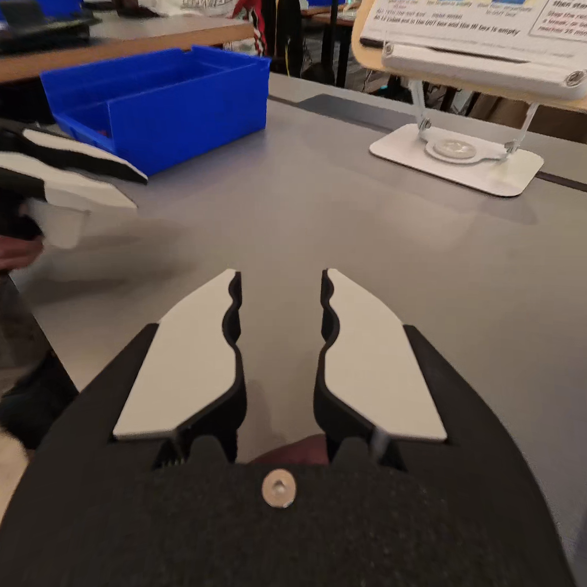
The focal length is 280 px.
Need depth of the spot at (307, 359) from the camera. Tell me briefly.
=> Somewhere near 222 mm.
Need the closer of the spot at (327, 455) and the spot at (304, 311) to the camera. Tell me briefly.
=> the spot at (327, 455)
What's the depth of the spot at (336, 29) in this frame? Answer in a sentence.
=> It's about 2259 mm away.
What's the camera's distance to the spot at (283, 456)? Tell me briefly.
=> 178 mm from the camera.
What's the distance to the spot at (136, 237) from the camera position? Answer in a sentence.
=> It's about 316 mm away.
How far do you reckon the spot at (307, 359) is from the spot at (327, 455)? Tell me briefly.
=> Just about 67 mm.
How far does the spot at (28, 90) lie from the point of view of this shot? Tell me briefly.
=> Estimated at 614 mm.
